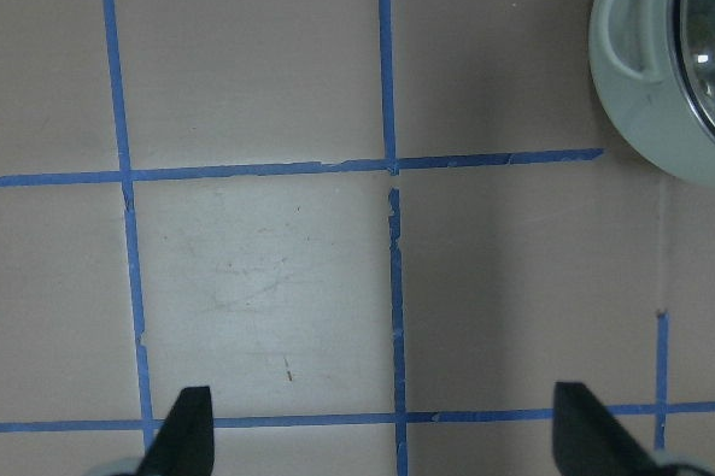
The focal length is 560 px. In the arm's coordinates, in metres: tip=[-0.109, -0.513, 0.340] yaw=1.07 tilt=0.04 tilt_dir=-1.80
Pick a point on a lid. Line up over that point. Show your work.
Lid: at (697, 1)
Spot straight below the gripper: (362, 216)
Error right in the picture ≈ 0.213 m
Error up in the picture ≈ 0.158 m
Picture right, in the arm's axes = (cos(yaw), sin(yaw)) = (cos(1.07), sin(1.07)) = (0.480, 0.877)
Picture up, in the arm's axes = (-sin(yaw), cos(yaw)) = (-0.877, 0.480)
Move = error right * picture right + error up * picture up = 0.213 * (0.480, 0.877) + 0.158 * (-0.877, 0.480) = (-0.036, 0.263) m
Goal = tip + move = (-0.109, -0.513) + (-0.036, 0.263) = (-0.145, -0.250) m
Length of the move = sqrt((-0.036)^2 + 0.263^2) = 0.265 m
Lined up before moving (within 0.02 m)? 0.265 >= 0.02, so no
